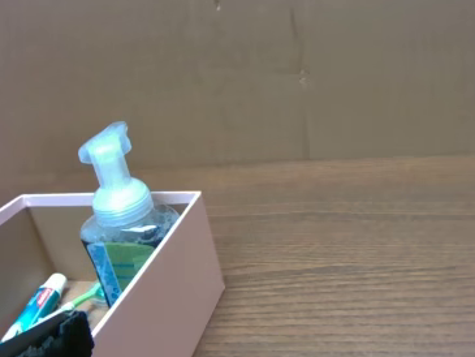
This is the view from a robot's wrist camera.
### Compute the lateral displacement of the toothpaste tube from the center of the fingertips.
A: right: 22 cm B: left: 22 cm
B

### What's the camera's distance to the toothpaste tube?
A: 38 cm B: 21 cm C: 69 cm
A

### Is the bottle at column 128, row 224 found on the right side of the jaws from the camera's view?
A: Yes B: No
B

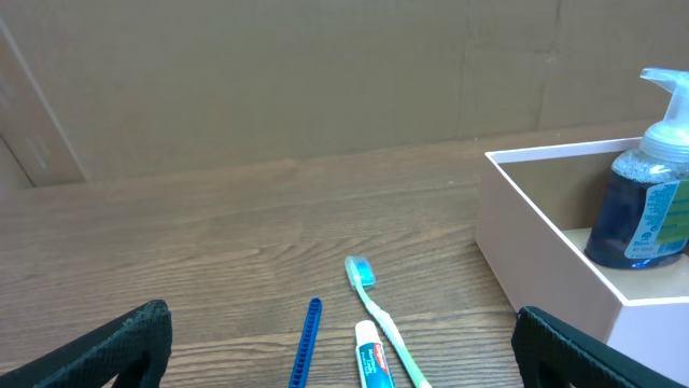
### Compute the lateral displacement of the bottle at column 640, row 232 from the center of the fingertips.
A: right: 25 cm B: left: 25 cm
A

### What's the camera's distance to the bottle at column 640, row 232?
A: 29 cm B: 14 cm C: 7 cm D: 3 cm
A

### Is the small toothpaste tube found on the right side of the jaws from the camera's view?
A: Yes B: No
A

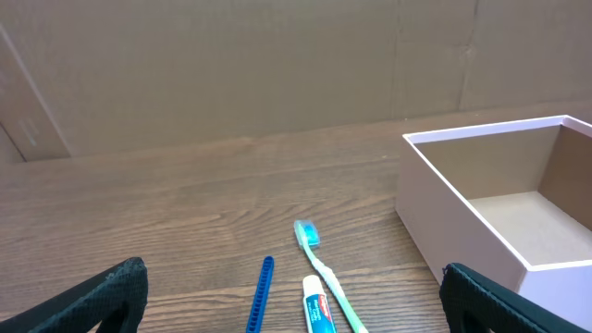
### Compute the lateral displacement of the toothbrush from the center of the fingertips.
right: 1 cm

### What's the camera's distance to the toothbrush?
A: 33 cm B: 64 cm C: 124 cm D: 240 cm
A

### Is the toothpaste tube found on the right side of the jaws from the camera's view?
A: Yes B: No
A

